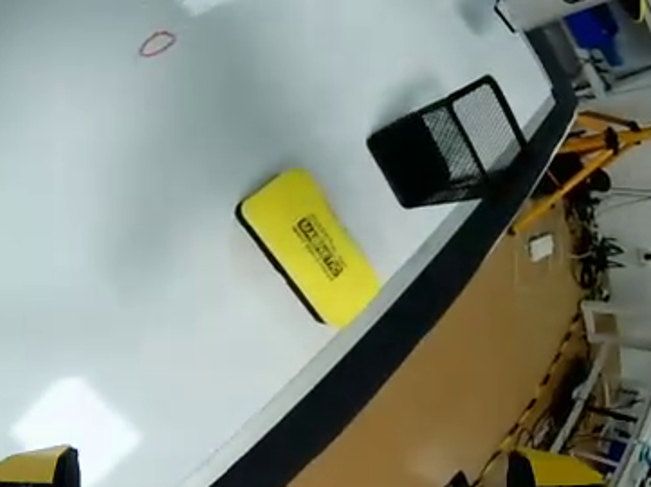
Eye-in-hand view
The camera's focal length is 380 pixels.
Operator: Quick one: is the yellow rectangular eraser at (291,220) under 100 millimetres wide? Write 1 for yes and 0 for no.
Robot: 1
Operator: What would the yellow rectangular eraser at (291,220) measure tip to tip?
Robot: about 11.1 centimetres
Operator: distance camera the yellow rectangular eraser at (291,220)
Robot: about 24.0 centimetres
